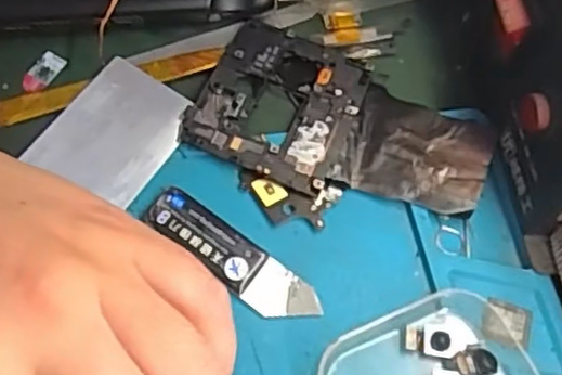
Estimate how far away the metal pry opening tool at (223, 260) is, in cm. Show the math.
Edges: (157, 195), (318, 317)
Real span parallel to the image plane ≈ 7.1 cm
Span in pixels = √((318 − 157)² + (317 − 195)²) = 202 px
Focal length ≈ 720 px
Distance from the camera = focal length × real span ÷ span in pixels = 720 × 7.1 ÷ 202 = 25.3 cm
